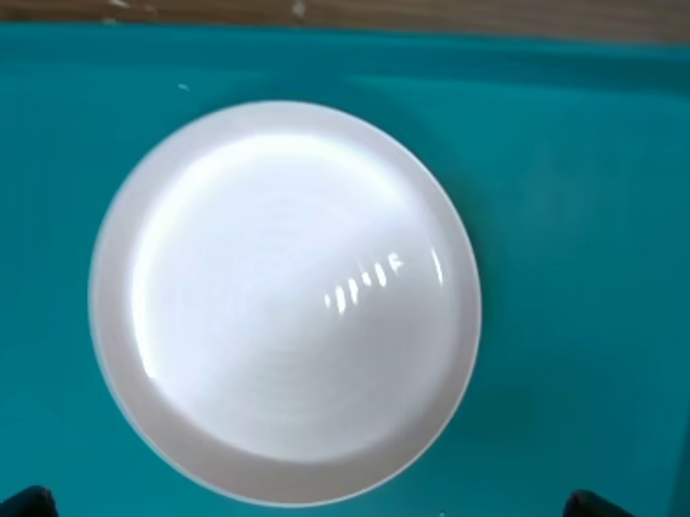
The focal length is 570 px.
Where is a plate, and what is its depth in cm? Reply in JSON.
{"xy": [285, 294], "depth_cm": 27.8}
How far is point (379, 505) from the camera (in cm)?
28.3
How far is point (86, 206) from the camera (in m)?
0.304
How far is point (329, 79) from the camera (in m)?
0.265
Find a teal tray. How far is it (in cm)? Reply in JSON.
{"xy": [612, 151], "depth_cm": 24.0}
